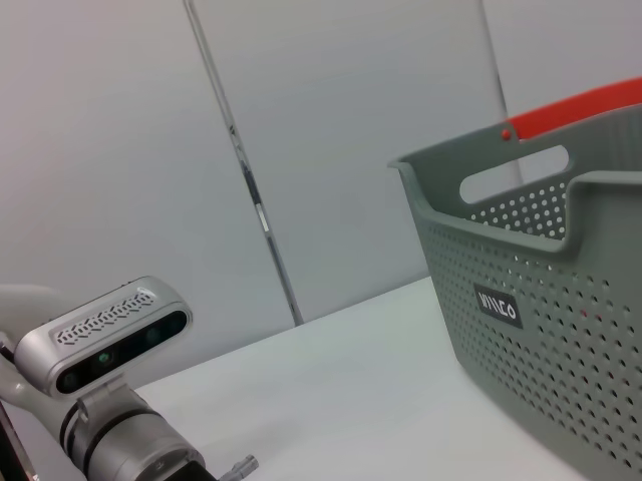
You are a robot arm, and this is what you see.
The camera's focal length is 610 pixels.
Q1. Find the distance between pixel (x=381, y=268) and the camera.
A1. Pixel (x=381, y=268) appears at a camera distance of 823 mm.

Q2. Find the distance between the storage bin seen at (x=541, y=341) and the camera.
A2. The storage bin seen at (x=541, y=341) appears at a camera distance of 353 mm.

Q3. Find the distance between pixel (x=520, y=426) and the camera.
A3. Pixel (x=520, y=426) appears at a camera distance of 440 mm.

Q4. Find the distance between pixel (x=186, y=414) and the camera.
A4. Pixel (x=186, y=414) appears at a camera distance of 643 mm.

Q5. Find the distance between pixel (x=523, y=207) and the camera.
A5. Pixel (x=523, y=207) appears at a camera distance of 577 mm.

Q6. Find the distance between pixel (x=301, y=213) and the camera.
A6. Pixel (x=301, y=213) appears at a camera distance of 788 mm.

